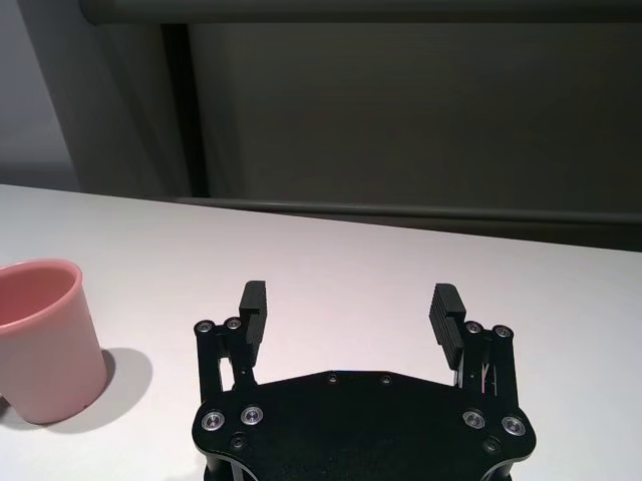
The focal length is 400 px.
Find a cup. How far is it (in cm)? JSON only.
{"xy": [52, 363], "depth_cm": 21.9}
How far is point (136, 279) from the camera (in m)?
0.368
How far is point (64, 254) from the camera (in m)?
0.407
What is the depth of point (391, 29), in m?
0.770
